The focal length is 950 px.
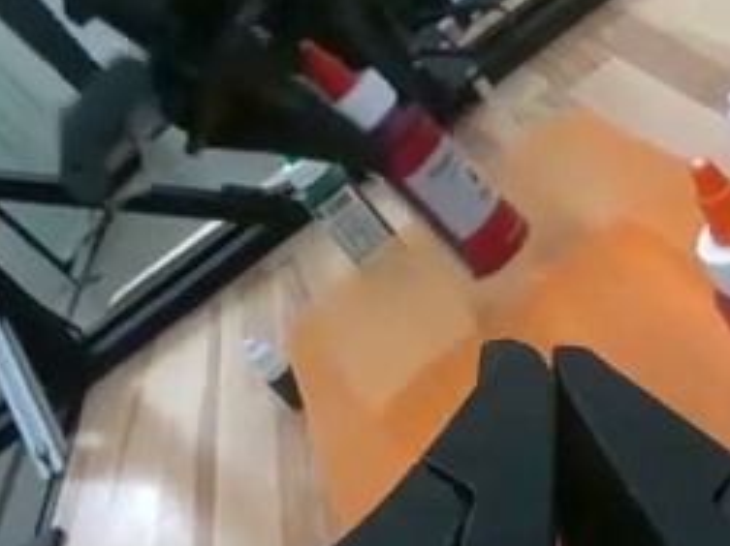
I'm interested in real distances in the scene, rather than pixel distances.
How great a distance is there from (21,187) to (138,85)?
0.47 m

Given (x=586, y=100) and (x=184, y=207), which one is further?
(x=184, y=207)

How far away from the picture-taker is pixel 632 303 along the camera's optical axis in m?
0.43

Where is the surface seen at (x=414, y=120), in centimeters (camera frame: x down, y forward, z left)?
(-6.1, 37.4, -2.0)

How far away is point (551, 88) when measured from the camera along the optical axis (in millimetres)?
674

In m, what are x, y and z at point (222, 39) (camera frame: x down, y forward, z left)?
(-0.085, 0.345, 0.051)

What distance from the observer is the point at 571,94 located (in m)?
0.65

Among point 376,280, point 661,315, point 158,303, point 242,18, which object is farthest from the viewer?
point 158,303

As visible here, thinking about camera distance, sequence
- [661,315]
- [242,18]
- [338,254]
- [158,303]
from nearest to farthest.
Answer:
[242,18] < [661,315] < [338,254] < [158,303]

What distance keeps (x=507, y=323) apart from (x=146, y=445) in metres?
0.30

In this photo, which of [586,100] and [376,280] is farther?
[586,100]

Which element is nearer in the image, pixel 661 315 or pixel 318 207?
pixel 661 315

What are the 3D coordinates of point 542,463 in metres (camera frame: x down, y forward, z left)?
(0.015, 0.075, -0.014)

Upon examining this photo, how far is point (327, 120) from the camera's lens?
0.37 metres

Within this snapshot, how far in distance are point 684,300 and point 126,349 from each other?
0.54 meters

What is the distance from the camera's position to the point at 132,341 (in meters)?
0.82

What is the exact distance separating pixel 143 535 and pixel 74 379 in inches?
10.89

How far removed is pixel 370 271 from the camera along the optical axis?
1.552 feet

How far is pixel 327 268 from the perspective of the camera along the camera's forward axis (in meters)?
0.69

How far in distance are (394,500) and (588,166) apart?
1.408 feet

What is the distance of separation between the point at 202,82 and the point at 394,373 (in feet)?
0.72

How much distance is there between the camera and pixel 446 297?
1.652ft

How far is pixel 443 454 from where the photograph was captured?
0.254ft
